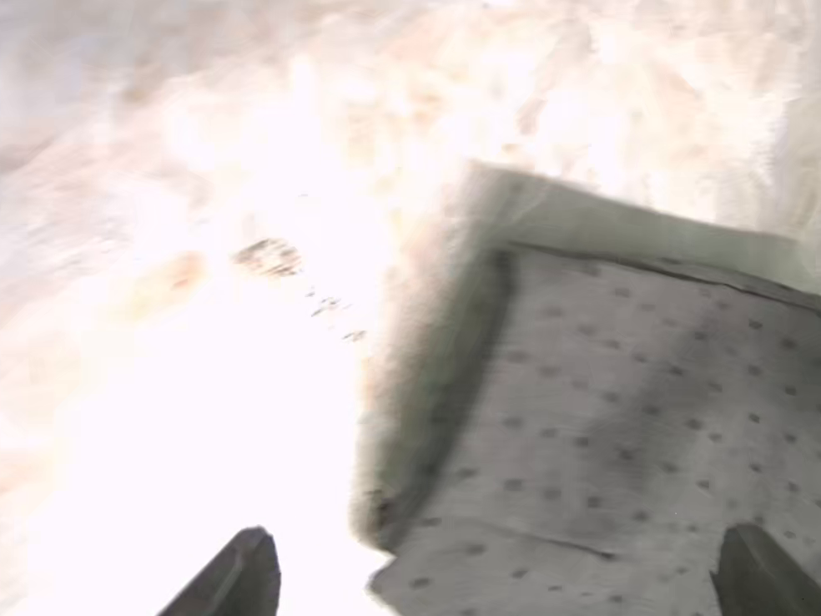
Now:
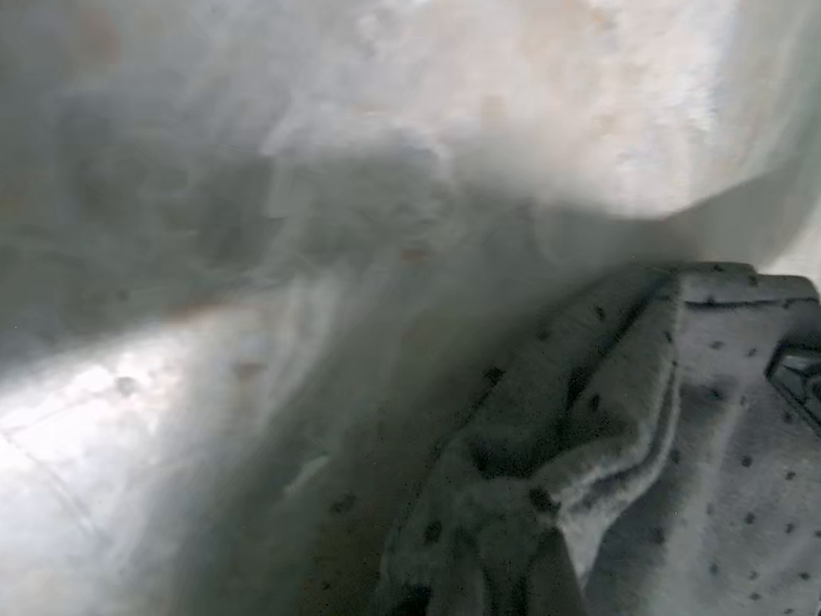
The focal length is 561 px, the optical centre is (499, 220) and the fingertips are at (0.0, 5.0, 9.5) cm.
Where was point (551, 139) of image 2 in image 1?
[665, 146]
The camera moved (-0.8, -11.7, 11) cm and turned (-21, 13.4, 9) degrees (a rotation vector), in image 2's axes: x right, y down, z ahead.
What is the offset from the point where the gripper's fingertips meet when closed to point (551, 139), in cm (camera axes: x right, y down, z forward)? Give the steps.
In image 1: (665, 146)
Lens distortion: small
Without the rotation = (665, 146) rotated by (21, -13.4, -9) degrees = (509, -95)
Disparity in y = -95 - 139 = -234 px
Pixels from centre = -95 - 220 = -315 px
Depth = (focal length × move down - pixels from centre × move ahead) / disparity = (561 × (-11.7) - (-315) × 11) / (-234) = (-6563.7 - (-3465)) / (-234) = -3098.7 / (-234) = 13.2 cm
Right of the camera = (x - centre x) × depth / focal length = (551 - 499) × 13.2 / 561 = 1.2 cm
Down from the camera = (y - centre y) × depth / focal length = (139 - 220) × 13.2 / 561 = -1.9 cm
From the fingertips = (right, down, depth) - fingertips = (1.2, -1.9, 13.2) - (0.0, 5.0, 9.5) = (1.2, -6.9, 3.7) cm
Would the fingertips close on that exact spot? no
